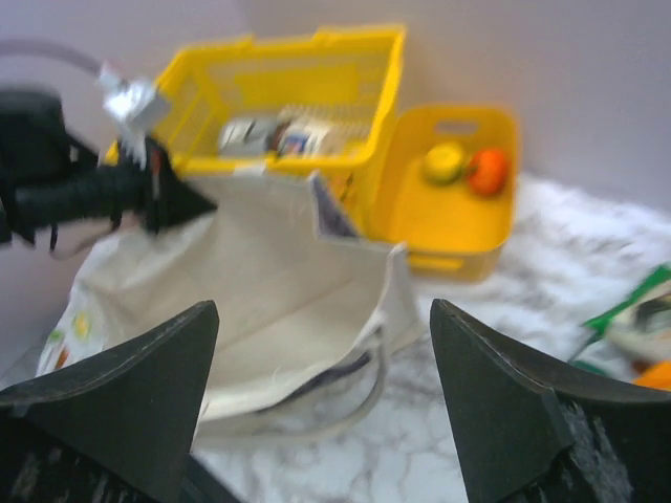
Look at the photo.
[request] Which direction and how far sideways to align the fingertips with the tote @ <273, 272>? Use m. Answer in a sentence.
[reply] The lateral shift required before the jaws line up with the tote @ <273, 272> is 0.080 m left.
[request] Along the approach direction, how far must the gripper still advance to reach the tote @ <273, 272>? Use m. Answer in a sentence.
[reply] The approach depth from the fingertips to the tote @ <273, 272> is about 0.260 m.
